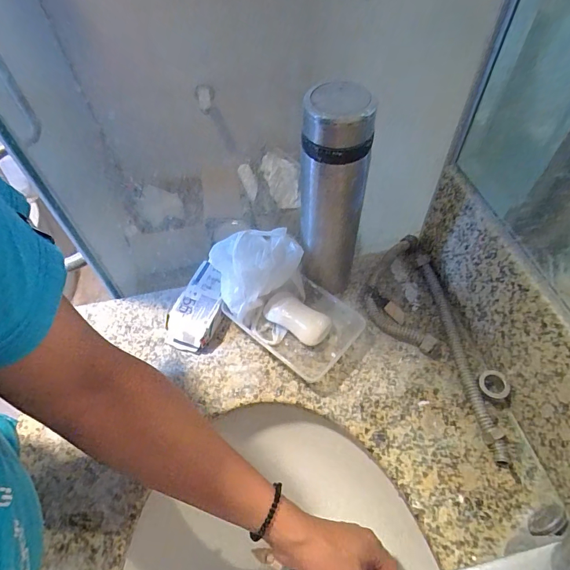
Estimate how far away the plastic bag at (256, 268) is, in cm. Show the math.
Edges: (221, 297), (298, 242)
Actual size: about 12.8 cm
Size in pixels = sqrt((298 - 221)^2 + (297 - 242)^2) = 95 px
Focal length: about 380 px
Depth = focal length * actual size / size in pixels = 380 * 12.8 / 95 = 51.2 cm
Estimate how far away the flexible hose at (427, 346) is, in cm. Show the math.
Edges: (400, 240), (506, 467)
Actual size: about 33.3 cm
Size in pixels = sqrt((506 - 400)^2 + (467 - 240)^2) = 251 px
Depth = focal length * actual size / size in pixels = 380 * 33.3 / 251 = 50.4 cm
